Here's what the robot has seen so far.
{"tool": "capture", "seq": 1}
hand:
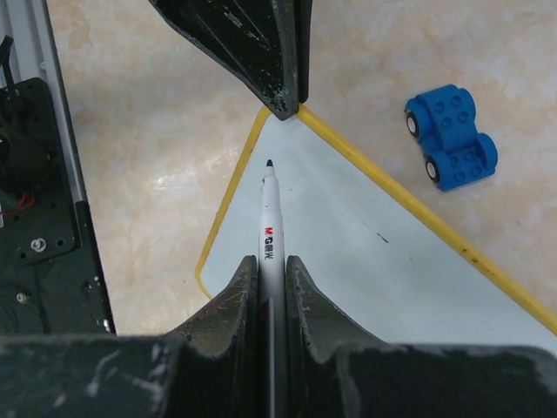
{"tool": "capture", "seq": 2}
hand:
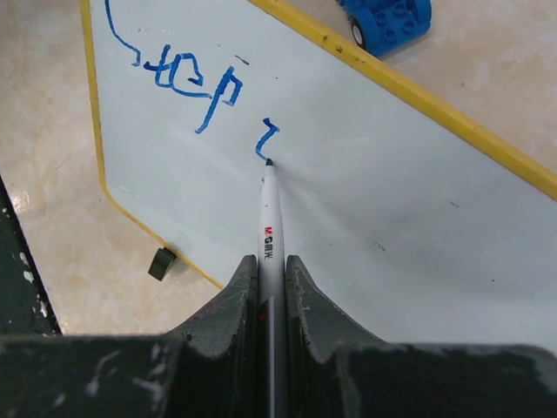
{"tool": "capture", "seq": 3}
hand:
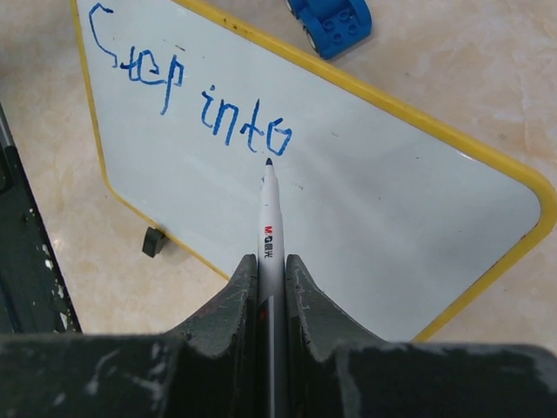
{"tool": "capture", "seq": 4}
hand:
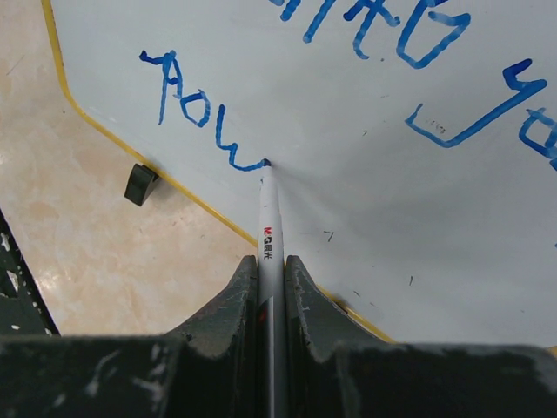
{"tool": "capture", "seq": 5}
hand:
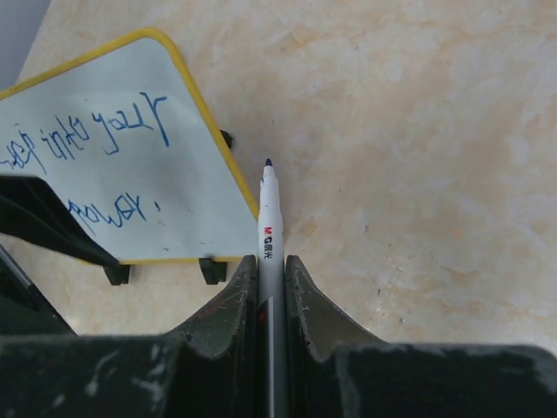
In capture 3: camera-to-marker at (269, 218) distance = 151 millimetres
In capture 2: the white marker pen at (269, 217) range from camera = 152 millimetres
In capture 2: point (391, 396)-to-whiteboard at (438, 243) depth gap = 127 millimetres
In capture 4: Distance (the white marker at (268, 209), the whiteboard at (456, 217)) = 74 millimetres
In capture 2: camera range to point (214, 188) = 220 millimetres
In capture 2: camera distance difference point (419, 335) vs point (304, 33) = 62 millimetres
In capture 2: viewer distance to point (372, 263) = 186 millimetres
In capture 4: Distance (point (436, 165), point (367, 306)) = 112 millimetres
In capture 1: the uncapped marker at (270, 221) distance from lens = 148 millimetres
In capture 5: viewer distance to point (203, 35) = 483 millimetres
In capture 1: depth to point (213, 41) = 178 millimetres
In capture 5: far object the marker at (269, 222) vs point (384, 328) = point (384, 328)
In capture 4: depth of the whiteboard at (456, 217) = 145 millimetres
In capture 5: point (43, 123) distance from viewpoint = 336 millimetres
